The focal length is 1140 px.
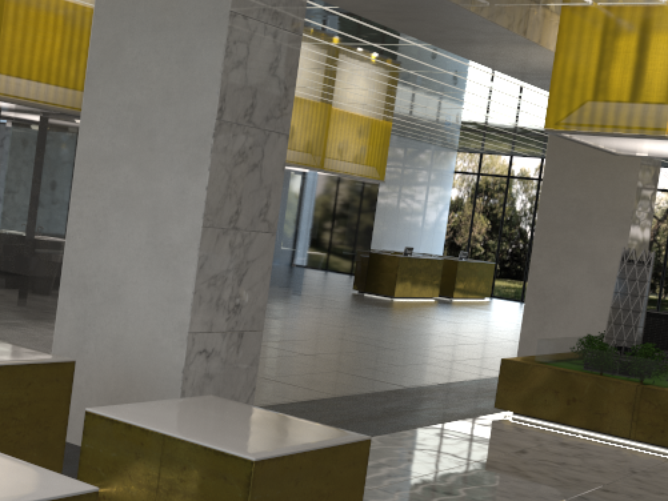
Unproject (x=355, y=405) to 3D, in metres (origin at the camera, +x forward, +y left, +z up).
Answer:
(16.78, -0.24, -2.18)

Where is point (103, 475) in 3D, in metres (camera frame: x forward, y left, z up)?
(7.31, 1.46, -1.46)

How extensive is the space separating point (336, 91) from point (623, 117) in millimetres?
15353

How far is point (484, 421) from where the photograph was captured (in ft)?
56.7

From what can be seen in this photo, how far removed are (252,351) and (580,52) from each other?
309 inches

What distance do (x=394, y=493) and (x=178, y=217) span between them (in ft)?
11.3

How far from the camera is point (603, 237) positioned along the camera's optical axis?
912 inches

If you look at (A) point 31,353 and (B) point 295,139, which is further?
(B) point 295,139

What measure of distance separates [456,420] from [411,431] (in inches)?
65.1

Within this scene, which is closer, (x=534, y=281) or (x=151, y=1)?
(x=151, y=1)

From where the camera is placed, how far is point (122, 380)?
36.2 feet

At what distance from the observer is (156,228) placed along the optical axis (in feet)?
35.8

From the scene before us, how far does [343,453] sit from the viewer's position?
7.83 m

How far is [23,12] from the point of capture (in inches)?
748

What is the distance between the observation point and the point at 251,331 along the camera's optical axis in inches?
462

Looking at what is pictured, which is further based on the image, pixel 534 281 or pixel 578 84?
pixel 534 281

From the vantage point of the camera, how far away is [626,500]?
13.5 metres

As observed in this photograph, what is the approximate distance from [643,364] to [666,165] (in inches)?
1236

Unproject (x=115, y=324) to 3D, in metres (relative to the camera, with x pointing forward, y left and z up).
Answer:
(11.09, 2.09, -0.73)

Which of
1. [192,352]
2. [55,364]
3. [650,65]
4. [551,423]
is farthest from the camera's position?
[551,423]

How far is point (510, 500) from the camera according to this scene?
490 inches

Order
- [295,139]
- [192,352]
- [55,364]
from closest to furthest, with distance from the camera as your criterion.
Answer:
[55,364] → [192,352] → [295,139]

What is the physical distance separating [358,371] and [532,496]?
25.9 ft
